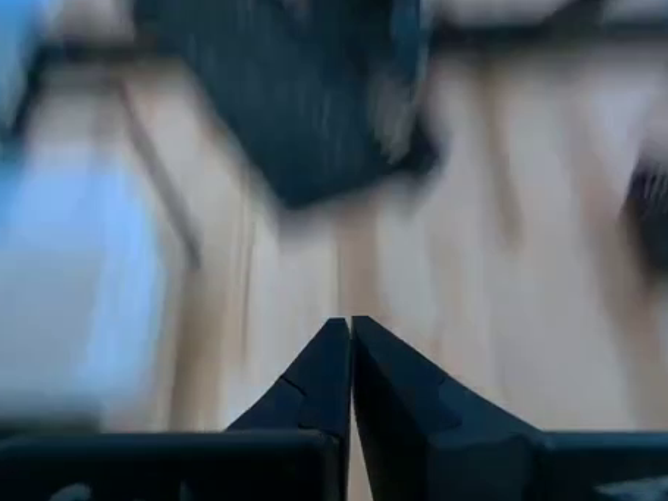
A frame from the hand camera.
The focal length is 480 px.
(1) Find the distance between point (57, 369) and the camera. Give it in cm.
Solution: 32.9 cm
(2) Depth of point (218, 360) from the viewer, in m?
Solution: 0.375 m
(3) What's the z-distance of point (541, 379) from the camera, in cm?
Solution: 36.9 cm
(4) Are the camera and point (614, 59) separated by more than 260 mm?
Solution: Yep
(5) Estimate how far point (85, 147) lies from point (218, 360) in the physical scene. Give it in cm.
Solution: 26.4 cm
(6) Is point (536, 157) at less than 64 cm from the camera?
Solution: Yep
